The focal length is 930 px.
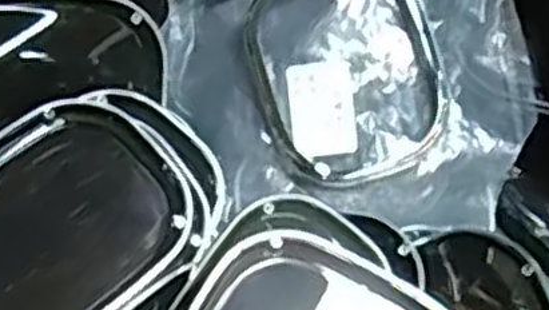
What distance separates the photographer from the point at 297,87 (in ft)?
1.96

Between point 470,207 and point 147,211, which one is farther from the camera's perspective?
point 470,207

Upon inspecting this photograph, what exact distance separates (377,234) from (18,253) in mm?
207

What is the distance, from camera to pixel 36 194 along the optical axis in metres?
0.51

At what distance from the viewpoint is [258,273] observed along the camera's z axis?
0.49 m

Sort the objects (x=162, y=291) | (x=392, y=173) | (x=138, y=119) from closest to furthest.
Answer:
1. (x=162, y=291)
2. (x=138, y=119)
3. (x=392, y=173)

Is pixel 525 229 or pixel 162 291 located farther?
pixel 525 229

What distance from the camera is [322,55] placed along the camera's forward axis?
1.972ft

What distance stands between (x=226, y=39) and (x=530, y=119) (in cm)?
20.2

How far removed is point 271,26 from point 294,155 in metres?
0.09

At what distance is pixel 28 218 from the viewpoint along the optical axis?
0.50 metres

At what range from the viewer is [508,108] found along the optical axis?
595 millimetres

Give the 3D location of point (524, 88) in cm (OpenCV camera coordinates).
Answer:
(15.6, -4.1, 59.7)

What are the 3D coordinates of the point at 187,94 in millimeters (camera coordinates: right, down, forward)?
(-59, -41, 629)

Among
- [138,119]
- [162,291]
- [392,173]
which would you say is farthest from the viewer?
[392,173]

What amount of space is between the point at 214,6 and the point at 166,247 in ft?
0.65

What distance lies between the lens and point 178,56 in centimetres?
63.0

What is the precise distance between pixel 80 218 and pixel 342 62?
20.1cm

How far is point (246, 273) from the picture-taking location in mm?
487

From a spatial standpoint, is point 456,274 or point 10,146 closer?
point 10,146

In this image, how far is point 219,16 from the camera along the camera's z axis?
629 mm

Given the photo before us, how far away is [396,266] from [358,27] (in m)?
0.16

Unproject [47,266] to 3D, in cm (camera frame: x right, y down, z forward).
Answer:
(-12.3, 6.0, 49.5)
